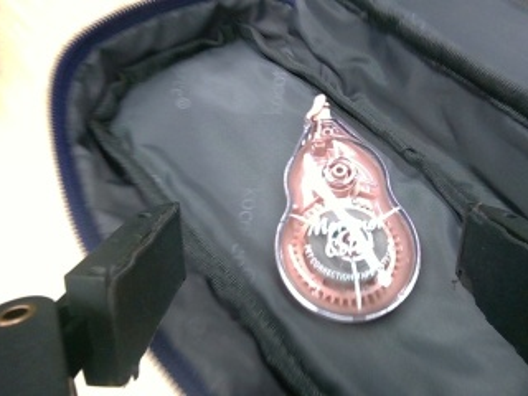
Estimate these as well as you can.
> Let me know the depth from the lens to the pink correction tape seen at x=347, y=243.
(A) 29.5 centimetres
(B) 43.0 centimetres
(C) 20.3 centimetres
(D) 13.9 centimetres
(D) 13.9 centimetres
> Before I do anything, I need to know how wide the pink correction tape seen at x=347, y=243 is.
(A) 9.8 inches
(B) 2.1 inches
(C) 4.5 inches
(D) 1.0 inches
(B) 2.1 inches
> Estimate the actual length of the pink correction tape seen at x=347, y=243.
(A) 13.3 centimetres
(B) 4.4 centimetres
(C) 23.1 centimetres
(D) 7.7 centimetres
(D) 7.7 centimetres
